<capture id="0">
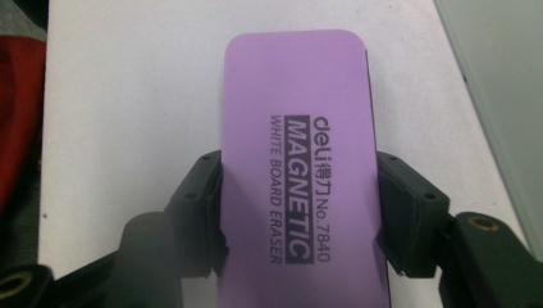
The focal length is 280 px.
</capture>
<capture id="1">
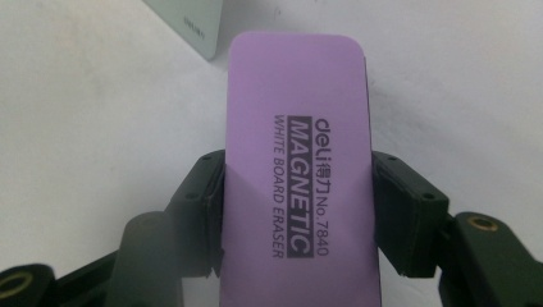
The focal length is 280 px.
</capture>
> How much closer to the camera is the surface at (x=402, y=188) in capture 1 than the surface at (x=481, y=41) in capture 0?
1.6 inches
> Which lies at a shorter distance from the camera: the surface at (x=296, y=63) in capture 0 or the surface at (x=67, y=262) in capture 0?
The surface at (x=296, y=63) in capture 0
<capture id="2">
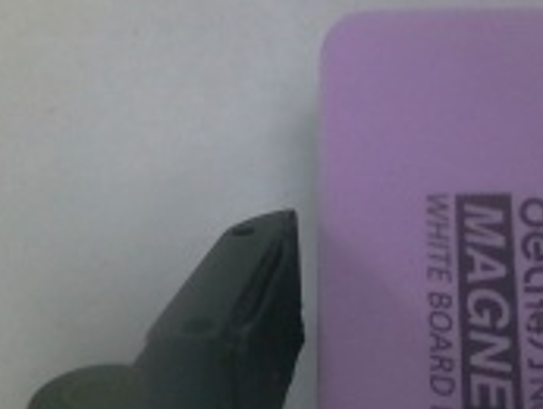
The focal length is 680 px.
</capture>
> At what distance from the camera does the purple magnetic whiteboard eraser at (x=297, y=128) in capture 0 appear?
3.4 inches
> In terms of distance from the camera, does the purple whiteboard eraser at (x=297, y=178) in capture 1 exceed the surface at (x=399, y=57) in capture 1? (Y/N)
N
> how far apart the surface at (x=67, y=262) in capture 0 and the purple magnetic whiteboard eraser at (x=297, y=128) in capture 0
4.3 inches
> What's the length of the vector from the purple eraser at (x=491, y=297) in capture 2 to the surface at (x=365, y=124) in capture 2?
1.1 inches
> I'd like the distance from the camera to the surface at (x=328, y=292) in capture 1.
3.2 inches
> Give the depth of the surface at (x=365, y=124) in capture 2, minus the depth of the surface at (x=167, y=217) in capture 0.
0.9 inches
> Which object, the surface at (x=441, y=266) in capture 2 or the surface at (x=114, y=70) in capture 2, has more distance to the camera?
The surface at (x=114, y=70) in capture 2
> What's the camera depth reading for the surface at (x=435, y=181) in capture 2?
3.5 inches
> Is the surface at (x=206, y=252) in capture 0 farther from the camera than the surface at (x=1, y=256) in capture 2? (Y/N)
N
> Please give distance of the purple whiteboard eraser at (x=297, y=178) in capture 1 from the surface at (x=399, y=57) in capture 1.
6.0 inches
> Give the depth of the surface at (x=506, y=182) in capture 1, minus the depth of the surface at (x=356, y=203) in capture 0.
3.0 inches
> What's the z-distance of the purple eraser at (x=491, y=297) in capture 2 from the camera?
3.3 inches
